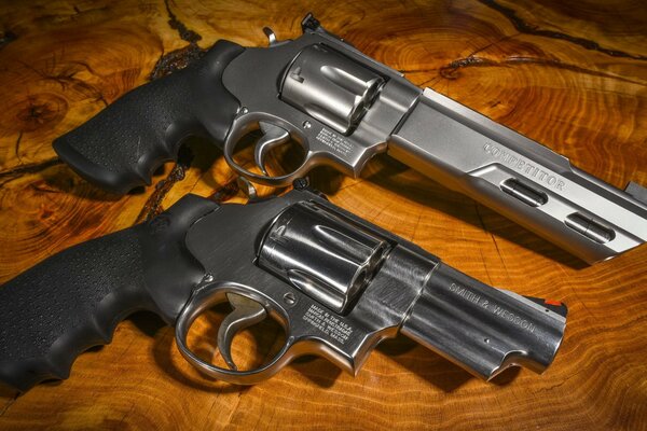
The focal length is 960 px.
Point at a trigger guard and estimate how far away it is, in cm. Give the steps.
Pixel: (206, 303)
Edges: (190, 297), (269, 377)
Size in pixels = √((269 - 190)² + (377 - 297)²) = 112 px
Actual size ≈ 5.2 cm
Distance = focal length · actual size / size in pixels = 960 · 5.2 / 112 = 44.6 cm
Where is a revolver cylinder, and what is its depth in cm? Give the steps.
Pixel: (321, 254)
Edges: (266, 233), (372, 275)
Size in pixels = √((372 - 266)² + (275 - 233)²) = 114 px
Actual size ≈ 5.3 cm
Distance = focal length · actual size / size in pixels = 960 · 5.3 / 114 = 44.6 cm
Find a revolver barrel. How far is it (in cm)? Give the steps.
Pixel: (484, 325)
Edges: (413, 308), (560, 343)
Size in pixels = √((560 - 413)² + (343 - 308)²) = 151 px
Actual size ≈ 6.6 cm
Distance = focal length · actual size / size in pixels = 960 · 6.6 / 151 = 42.0 cm
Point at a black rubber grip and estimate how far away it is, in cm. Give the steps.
Pixel: (152, 124)
Edges: (77, 171), (243, 49)
Size in pixels = √((243 - 77)² + (171 - 49)²) = 206 px
Actual size ≈ 10.7 cm
Distance = focal length · actual size / size in pixels = 960 · 10.7 / 206 = 49.9 cm
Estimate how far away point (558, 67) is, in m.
0.564
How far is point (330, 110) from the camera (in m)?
0.501
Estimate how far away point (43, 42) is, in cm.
57.6
